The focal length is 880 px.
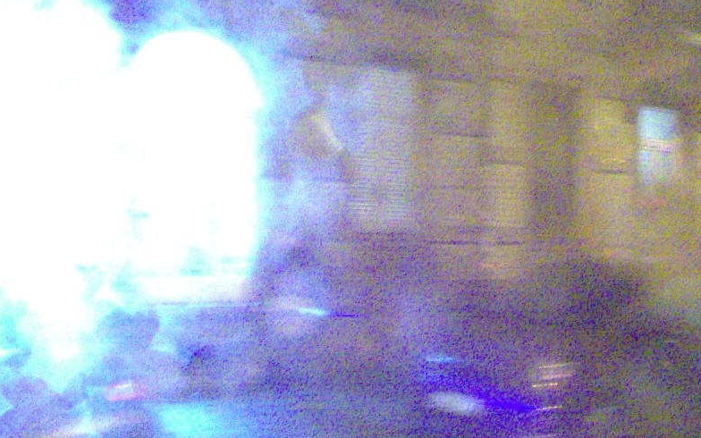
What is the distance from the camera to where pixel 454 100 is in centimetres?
1206

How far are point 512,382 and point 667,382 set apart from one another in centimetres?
132

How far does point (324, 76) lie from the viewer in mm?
10741

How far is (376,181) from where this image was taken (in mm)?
11583

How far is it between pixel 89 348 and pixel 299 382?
4.34m

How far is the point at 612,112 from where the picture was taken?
1411 cm

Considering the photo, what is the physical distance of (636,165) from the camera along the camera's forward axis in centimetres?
1526

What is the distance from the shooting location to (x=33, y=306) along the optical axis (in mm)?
3974

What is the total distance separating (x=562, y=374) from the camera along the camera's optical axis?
6245mm

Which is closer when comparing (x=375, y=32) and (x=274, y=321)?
(x=274, y=321)

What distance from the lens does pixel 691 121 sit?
50.3ft

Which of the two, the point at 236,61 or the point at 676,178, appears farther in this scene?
the point at 676,178

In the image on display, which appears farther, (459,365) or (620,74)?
(620,74)

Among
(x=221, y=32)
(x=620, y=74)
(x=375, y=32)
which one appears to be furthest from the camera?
(x=620, y=74)

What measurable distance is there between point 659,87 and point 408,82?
5011 millimetres

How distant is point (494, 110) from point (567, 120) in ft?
5.50

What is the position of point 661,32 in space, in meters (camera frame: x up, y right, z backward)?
(2.59, 4.43, -13.64)

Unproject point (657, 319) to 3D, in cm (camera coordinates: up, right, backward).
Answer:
(-69, 214, -662)

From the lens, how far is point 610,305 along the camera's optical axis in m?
6.82

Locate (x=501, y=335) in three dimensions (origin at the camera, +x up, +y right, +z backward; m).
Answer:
(-0.82, 1.07, -6.62)

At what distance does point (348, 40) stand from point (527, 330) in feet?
17.6

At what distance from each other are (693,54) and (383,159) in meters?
6.18

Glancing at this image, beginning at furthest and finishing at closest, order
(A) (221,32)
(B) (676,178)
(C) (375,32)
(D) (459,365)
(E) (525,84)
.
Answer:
1. (B) (676,178)
2. (E) (525,84)
3. (C) (375,32)
4. (A) (221,32)
5. (D) (459,365)
